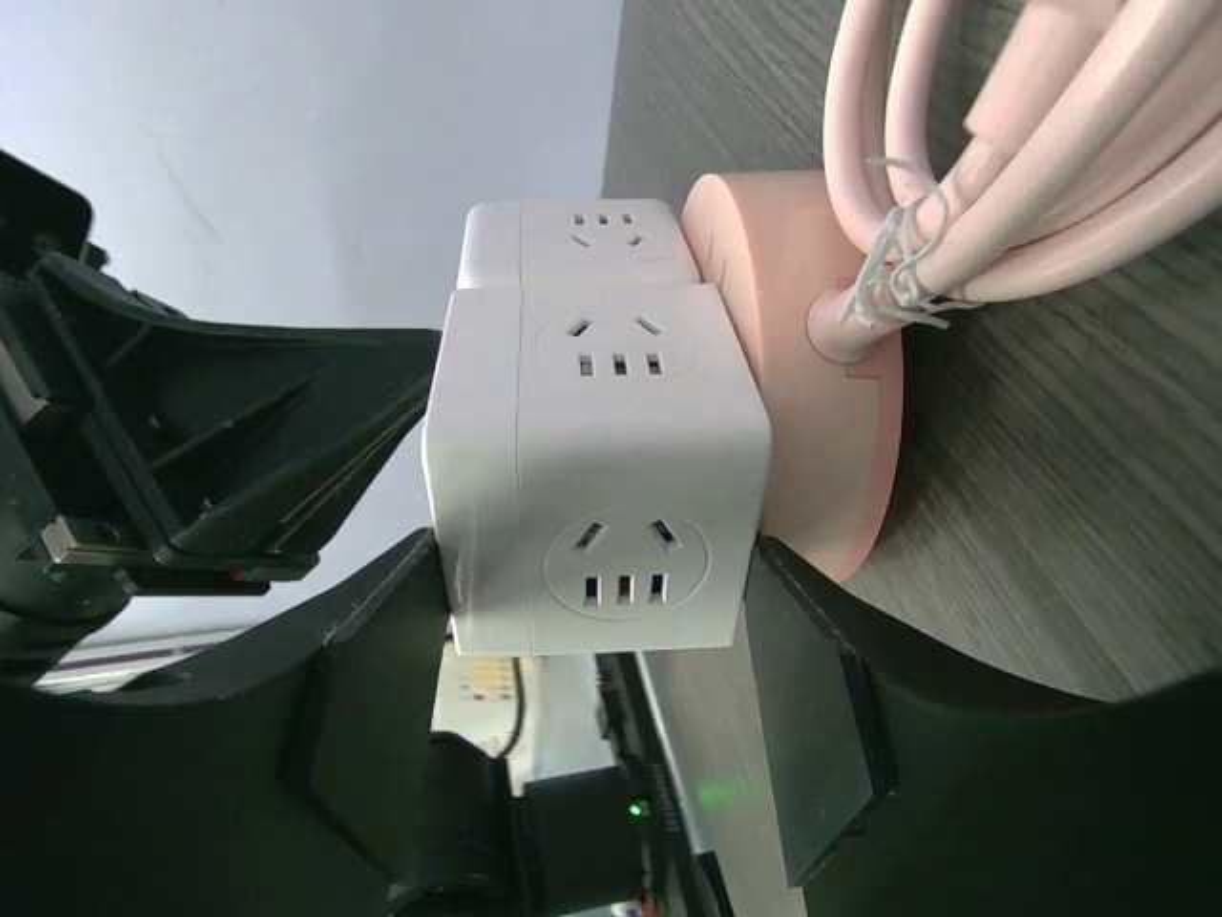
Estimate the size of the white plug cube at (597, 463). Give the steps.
Physical size ~ 7.3 cm
Edge pixels: (594, 287), (601, 650)
Size in the image = sqrt((601 - 594)**2 + (650 - 287)**2) = 363 px
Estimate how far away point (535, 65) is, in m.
0.39
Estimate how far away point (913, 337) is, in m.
0.15
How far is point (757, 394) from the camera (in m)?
0.13
